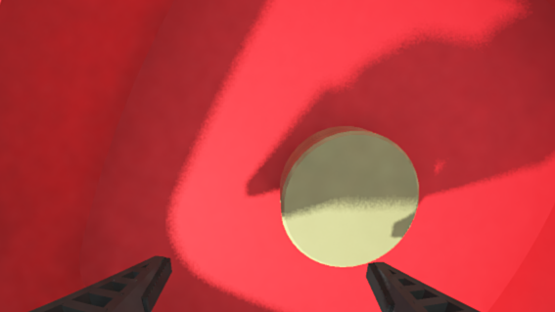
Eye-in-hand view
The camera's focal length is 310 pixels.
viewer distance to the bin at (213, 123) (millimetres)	125
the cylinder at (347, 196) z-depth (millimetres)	110
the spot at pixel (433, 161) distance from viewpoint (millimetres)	130
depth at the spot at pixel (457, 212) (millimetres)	135
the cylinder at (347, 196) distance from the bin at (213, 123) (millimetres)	61
